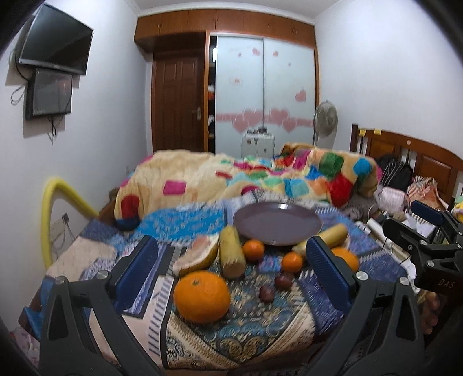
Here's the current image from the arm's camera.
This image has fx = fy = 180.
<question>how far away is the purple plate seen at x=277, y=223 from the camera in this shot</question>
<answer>37.9 centimetres</answer>
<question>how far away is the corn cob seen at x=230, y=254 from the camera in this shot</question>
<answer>24.6 centimetres</answer>
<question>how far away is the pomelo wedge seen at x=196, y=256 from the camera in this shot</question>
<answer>26.0 centimetres</answer>
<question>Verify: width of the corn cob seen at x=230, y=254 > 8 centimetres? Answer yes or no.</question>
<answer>no</answer>
